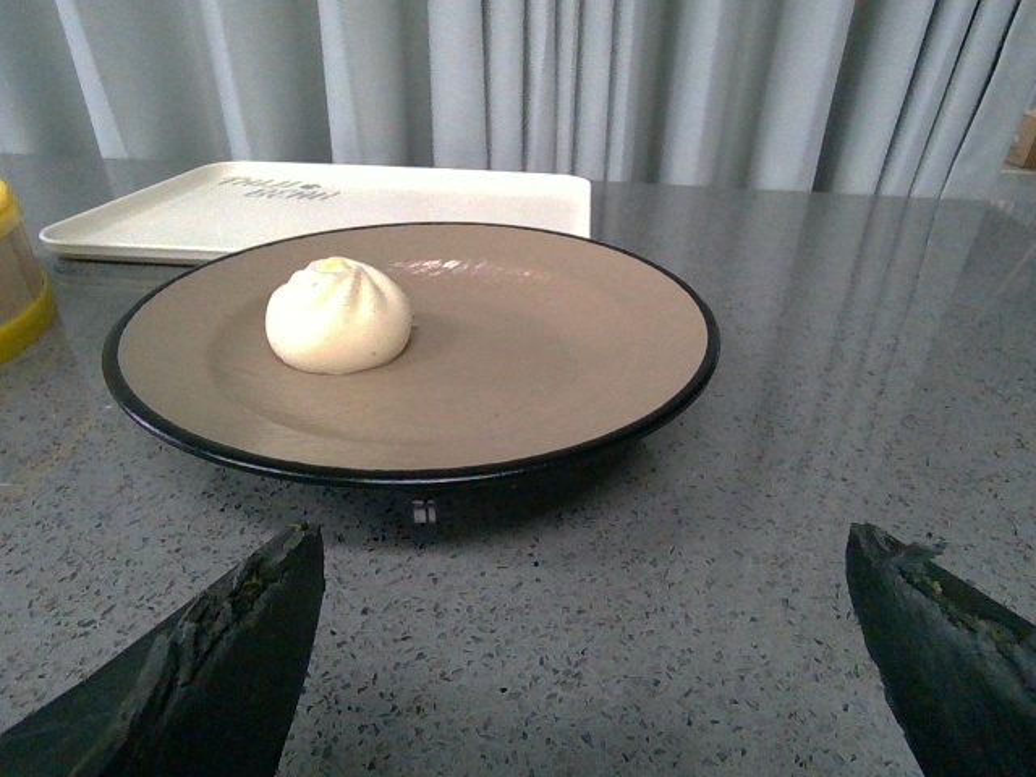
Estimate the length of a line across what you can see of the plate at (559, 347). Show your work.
True size ≈ 20.1 cm
Edges: (104, 356), (717, 356)
Size in pixels = 717 - 104 = 613 px
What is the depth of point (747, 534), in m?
0.21
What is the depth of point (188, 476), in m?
0.23
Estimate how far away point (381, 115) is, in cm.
67.4
